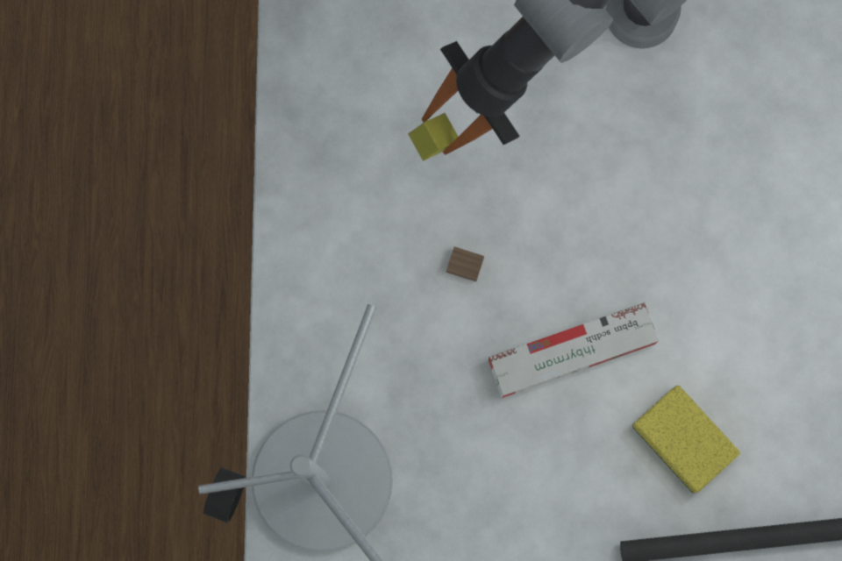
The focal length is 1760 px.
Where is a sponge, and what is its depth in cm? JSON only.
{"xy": [686, 439], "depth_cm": 197.9}
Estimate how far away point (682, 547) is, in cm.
196.7
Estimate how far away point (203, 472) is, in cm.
290.0
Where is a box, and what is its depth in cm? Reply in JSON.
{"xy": [573, 350], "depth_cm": 199.3}
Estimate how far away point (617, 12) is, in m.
2.06
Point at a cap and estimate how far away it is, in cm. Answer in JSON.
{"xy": [224, 499], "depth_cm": 181.9}
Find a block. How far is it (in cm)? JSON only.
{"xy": [433, 136], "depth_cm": 186.5}
